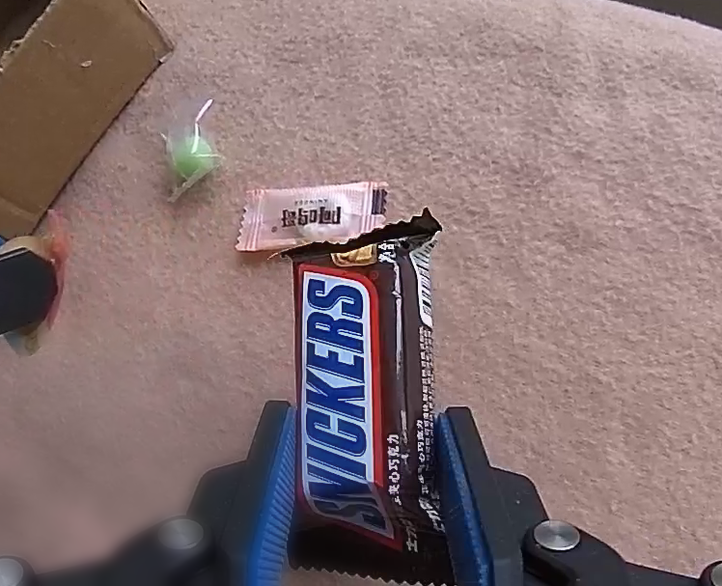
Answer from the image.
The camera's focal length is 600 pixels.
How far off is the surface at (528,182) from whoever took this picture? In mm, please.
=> about 172 millimetres
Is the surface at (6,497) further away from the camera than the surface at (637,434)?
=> yep
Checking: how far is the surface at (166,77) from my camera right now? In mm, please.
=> about 235 millimetres
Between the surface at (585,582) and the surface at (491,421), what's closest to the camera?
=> the surface at (585,582)
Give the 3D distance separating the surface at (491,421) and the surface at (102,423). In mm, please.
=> about 134 millimetres
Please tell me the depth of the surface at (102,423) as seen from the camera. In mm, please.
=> about 195 millimetres
